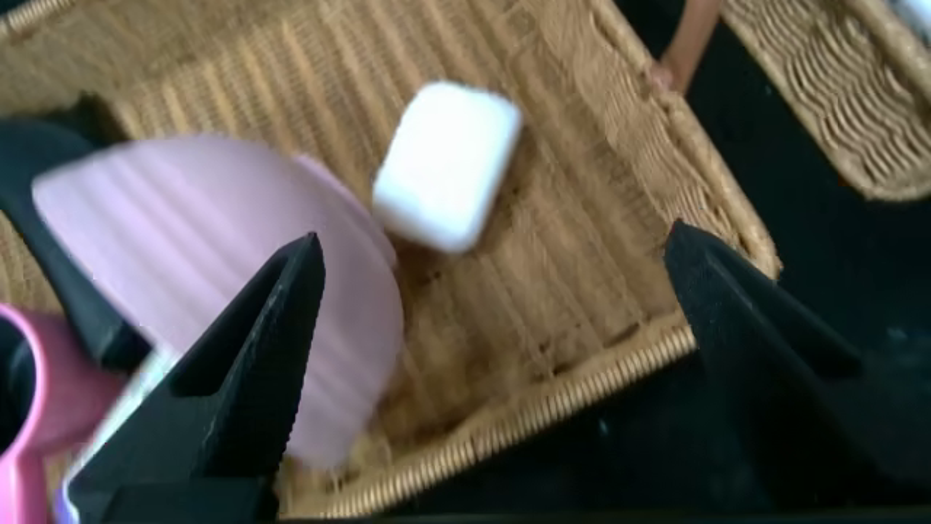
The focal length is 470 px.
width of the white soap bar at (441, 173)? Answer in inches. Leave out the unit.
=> 2.3
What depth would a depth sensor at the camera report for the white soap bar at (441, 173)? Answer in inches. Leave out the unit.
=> 9.1
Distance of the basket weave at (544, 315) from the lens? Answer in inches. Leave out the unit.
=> 9.7
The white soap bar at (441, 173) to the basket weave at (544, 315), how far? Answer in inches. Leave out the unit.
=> 3.6
